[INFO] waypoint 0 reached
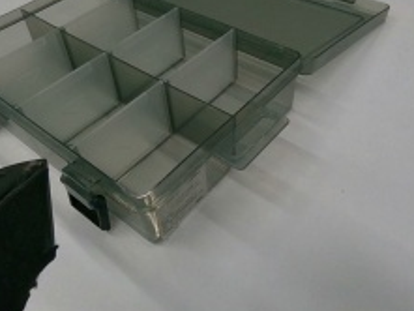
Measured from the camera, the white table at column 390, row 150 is 0.232 meters away.
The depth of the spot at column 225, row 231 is 0.205 meters.
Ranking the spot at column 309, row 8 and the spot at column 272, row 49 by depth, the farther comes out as the spot at column 309, row 8.
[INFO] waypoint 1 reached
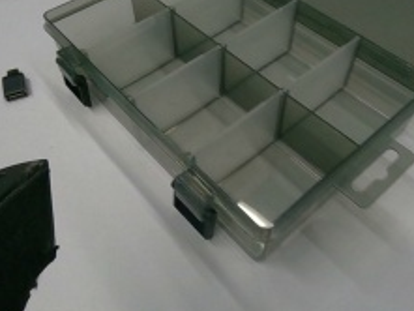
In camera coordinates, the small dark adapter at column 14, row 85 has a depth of 0.268 meters.
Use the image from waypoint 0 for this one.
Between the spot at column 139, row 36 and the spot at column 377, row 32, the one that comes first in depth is the spot at column 139, row 36.
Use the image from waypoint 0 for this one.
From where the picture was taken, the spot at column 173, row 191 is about 0.182 meters away.
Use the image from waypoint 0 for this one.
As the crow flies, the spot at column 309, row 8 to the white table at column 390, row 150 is 0.159 meters.
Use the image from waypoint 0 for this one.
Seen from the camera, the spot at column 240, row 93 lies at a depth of 0.274 meters.
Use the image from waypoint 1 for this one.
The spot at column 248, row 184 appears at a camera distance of 0.225 meters.
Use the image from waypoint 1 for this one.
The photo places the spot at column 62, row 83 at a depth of 0.276 meters.
